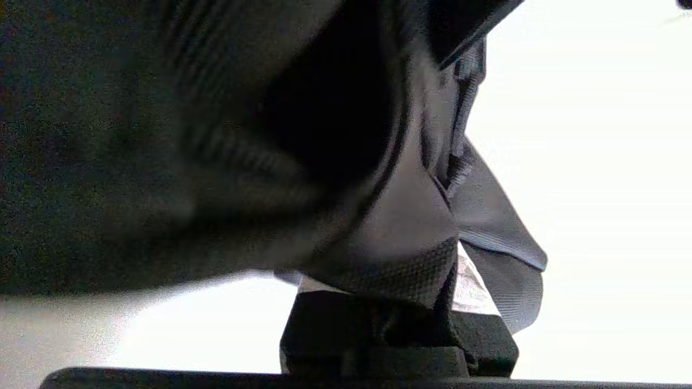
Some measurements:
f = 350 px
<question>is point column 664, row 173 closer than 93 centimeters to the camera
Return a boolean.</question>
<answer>true</answer>
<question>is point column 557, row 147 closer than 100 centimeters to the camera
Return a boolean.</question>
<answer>true</answer>
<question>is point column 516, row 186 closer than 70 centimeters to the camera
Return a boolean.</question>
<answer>true</answer>
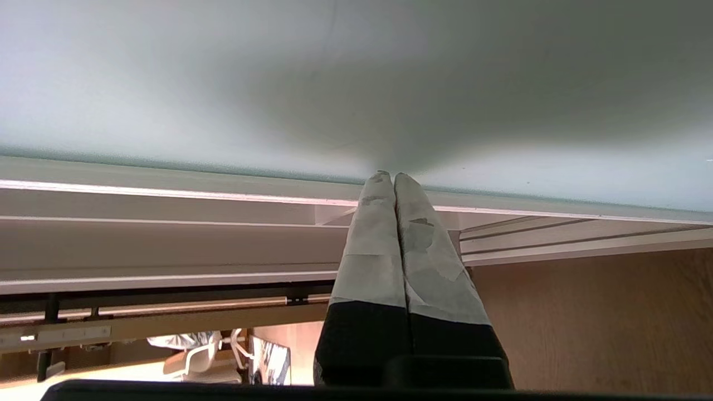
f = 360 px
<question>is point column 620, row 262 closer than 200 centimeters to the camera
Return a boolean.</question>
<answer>true</answer>
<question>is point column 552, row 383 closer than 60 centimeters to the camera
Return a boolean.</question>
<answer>false</answer>
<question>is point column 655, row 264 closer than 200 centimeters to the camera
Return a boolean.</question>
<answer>true</answer>
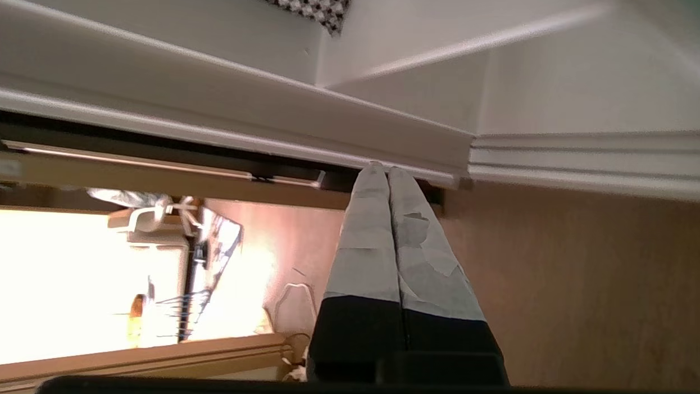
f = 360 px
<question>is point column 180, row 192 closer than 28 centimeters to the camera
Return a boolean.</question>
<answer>false</answer>
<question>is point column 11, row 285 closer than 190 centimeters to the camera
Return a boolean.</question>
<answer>false</answer>
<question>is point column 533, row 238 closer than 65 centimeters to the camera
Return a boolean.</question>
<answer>false</answer>
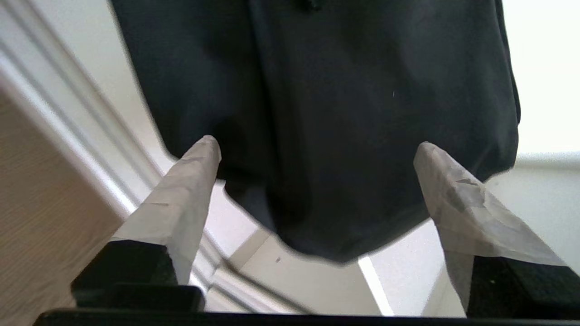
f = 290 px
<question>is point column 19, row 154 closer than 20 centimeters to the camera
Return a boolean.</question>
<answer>false</answer>
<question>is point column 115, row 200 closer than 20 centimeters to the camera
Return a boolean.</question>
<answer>false</answer>
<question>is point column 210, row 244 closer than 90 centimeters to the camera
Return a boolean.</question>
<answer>true</answer>
